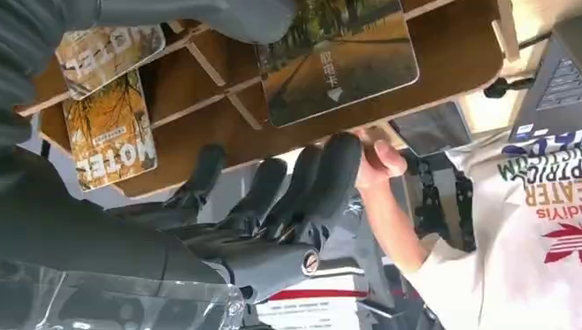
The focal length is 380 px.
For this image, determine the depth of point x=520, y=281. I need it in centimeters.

68.5cm

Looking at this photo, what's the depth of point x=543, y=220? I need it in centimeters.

70.2cm

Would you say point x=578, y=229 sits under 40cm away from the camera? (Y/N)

N

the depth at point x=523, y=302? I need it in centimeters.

67.5cm

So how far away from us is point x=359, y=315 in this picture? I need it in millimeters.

5697mm

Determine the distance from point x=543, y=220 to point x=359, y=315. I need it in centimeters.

545.5cm

